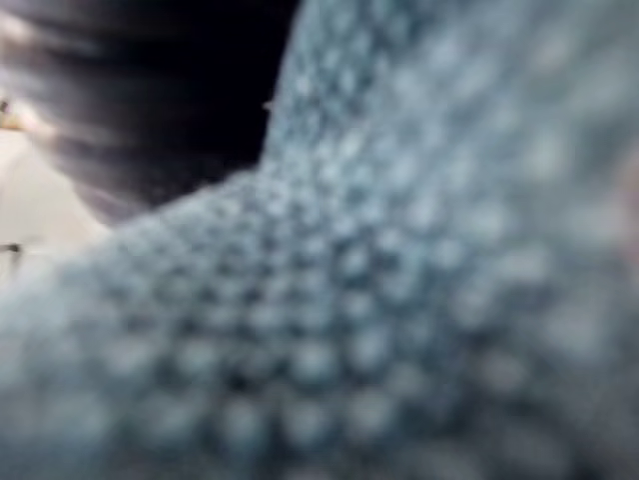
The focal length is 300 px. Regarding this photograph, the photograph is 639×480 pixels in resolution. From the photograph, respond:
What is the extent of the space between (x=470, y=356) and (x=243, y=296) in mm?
29

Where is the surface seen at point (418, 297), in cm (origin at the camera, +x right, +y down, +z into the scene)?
(1.6, 0.7, 4.3)

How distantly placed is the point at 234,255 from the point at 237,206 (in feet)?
0.063

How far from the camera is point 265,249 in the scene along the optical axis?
0.130ft

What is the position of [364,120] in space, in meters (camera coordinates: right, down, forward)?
(0.010, -0.024, 0.056)

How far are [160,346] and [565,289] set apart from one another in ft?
0.160

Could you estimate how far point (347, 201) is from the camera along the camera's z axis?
0.036 m

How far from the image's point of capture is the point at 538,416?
44 mm

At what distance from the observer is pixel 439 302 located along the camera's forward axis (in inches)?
1.64

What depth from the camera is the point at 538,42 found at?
0.022 meters

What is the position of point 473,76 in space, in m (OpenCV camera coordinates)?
(0.019, -0.020, 0.035)

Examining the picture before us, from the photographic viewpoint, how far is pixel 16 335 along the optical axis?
42 mm

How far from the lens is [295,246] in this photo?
0.130 ft

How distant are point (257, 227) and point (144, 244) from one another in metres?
0.015

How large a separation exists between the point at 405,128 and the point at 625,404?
51mm

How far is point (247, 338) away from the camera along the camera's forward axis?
0.132 ft

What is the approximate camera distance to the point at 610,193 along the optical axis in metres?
0.027
